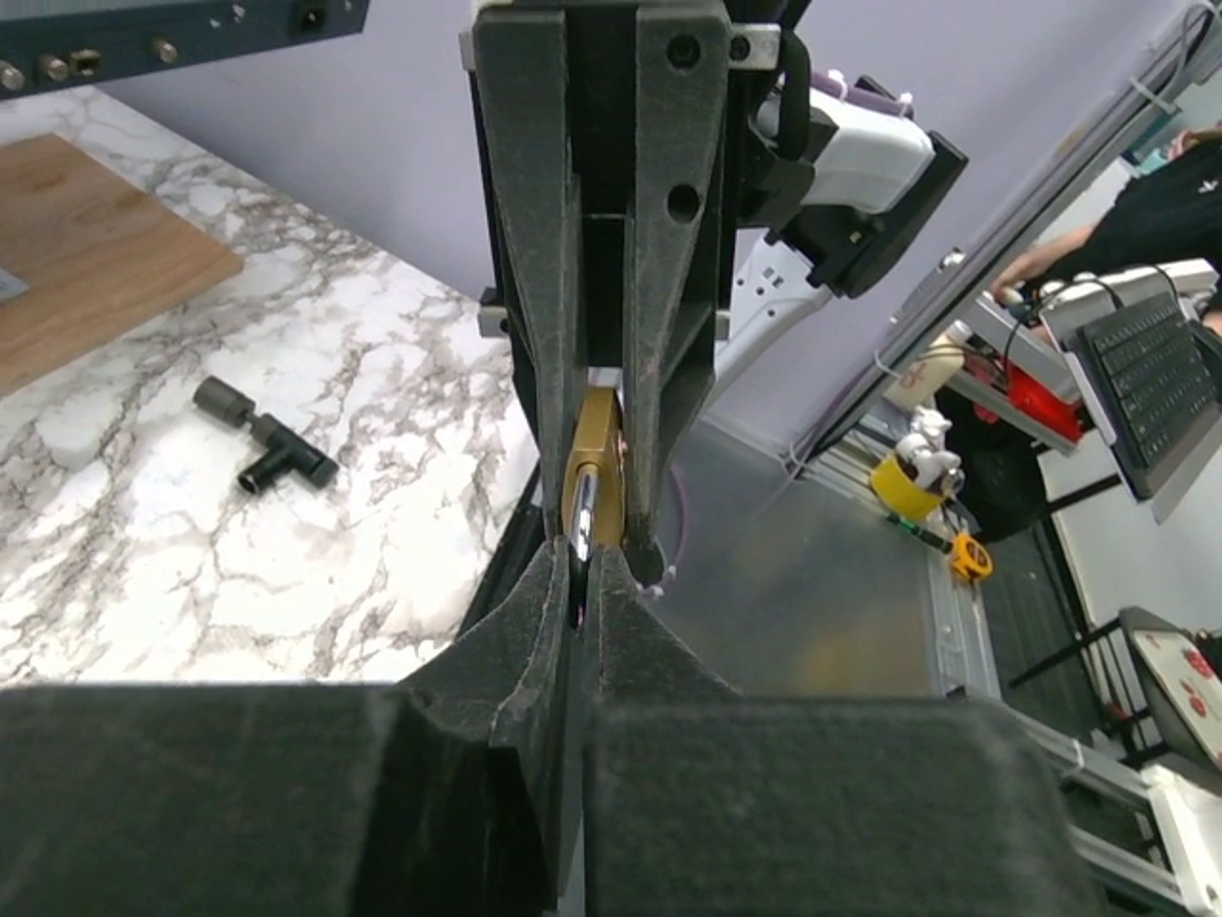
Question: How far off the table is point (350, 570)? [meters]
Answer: 0.000m

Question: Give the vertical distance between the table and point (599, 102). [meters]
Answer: 0.469m

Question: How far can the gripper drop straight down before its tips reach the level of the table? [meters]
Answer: 0.427m

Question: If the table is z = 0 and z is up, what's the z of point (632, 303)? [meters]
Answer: 0.448m

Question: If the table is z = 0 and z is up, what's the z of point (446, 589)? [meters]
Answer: 0.000m

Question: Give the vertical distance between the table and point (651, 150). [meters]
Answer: 0.472m

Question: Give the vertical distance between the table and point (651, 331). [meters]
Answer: 0.446m

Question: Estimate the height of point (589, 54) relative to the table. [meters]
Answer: 0.478m

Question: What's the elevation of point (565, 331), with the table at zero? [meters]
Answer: 0.435m

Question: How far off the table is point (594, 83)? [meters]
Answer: 0.473m

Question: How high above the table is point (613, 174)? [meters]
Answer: 0.456m

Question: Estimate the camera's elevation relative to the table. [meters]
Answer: 0.540m

